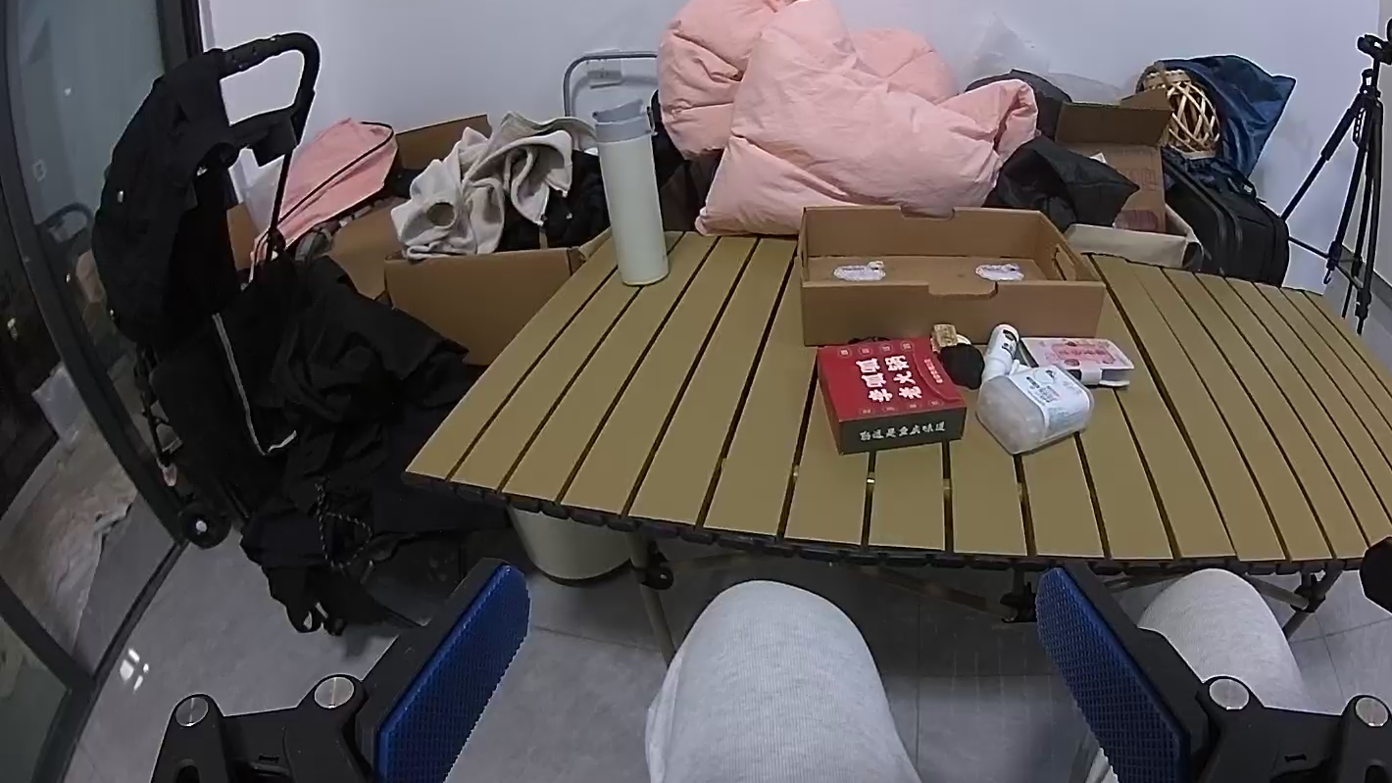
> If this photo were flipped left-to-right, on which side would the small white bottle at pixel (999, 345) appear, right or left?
Left
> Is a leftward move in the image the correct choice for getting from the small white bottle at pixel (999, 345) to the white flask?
Yes
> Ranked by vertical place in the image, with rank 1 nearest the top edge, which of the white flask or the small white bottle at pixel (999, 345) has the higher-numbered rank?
The small white bottle
